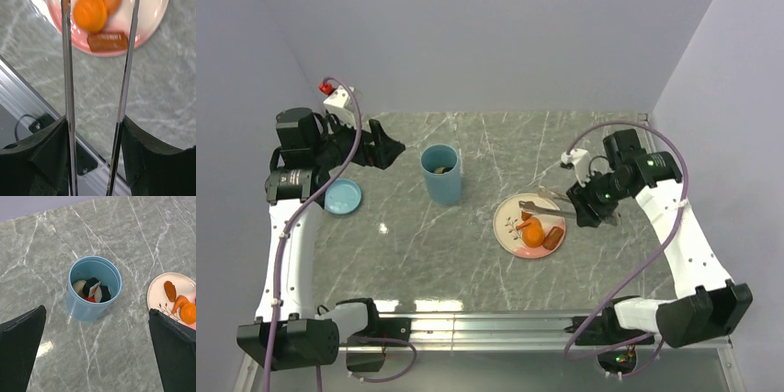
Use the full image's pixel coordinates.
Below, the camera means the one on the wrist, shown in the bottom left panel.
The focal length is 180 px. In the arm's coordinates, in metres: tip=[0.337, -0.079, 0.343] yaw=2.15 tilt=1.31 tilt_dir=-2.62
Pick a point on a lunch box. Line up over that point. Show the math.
Lunch box: pixel (81, 310)
Spot straight below the gripper: (73, 351)
Gap right in the picture ≈ 0.007 m
Gap up in the picture ≈ 0.078 m
Picture right, in the arm's axes = (cos(yaw), sin(yaw)) = (cos(2.15), sin(2.15)) = (-0.547, 0.837)
Picture up, in the arm's axes = (-sin(yaw), cos(yaw)) = (-0.837, -0.547)
Move = gap right · picture right + gap up · picture up = 0.007 · (-0.547, 0.837) + 0.078 · (-0.837, -0.547) = (-0.069, -0.037) m
Goal = tip + move = (0.337, -0.079) + (-0.069, -0.037) = (0.268, -0.116) m
Length of the move = √((-0.069)² + (-0.037)²) = 0.078 m
Lined up to begin with (within 0.02 m)? 0.078 ≥ 0.02, so no
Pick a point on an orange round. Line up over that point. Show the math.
Orange round: pixel (190, 313)
Spot straight below the gripper: (73, 351)
Gap right in the picture ≈ 0.320 m
Gap up in the picture ≈ 0.112 m
Picture right, in the arm's axes = (cos(yaw), sin(yaw)) = (cos(2.15), sin(2.15)) = (-0.547, 0.837)
Picture up, in the arm's axes = (-sin(yaw), cos(yaw)) = (-0.837, -0.547)
Move = gap right · picture right + gap up · picture up = 0.320 · (-0.547, 0.837) + 0.112 · (-0.837, -0.547) = (-0.269, 0.207) m
Goal = tip + move = (0.337, -0.079) + (-0.269, 0.207) = (0.068, 0.128) m
Length of the move = √((-0.269)² + 0.207²) = 0.339 m
Lined up to begin with (within 0.02 m)? 0.339 ≥ 0.02, so no
